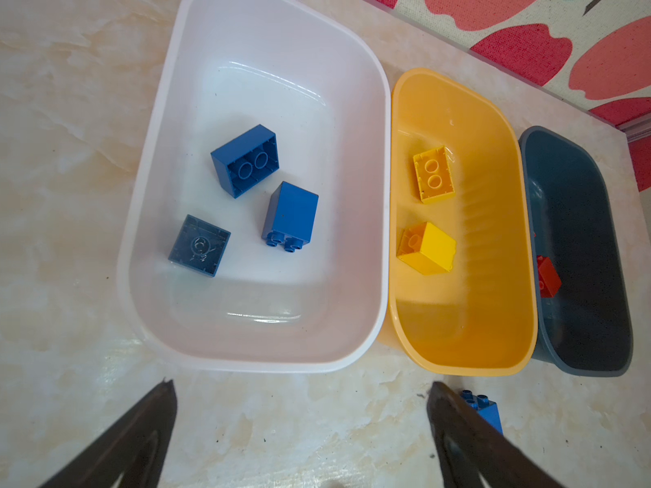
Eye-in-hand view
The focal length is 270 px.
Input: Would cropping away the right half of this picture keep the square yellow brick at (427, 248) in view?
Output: no
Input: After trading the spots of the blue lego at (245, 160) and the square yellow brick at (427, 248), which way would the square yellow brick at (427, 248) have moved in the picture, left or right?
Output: left
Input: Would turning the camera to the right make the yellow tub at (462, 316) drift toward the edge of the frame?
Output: no
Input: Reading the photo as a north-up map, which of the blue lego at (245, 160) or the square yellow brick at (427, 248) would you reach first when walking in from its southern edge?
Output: the square yellow brick
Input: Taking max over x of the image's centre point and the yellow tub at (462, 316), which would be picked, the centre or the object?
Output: the object
